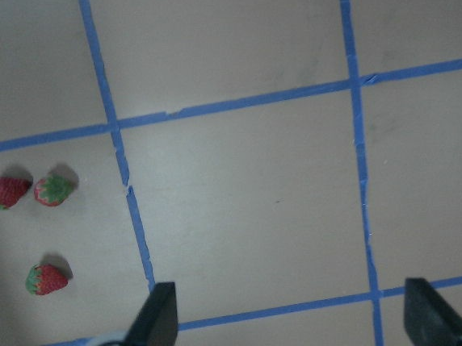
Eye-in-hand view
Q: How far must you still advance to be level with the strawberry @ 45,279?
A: 21.4 centimetres.
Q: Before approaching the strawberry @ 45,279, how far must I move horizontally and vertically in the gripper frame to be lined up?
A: 23.5 centimetres left, 9.5 centimetres down.
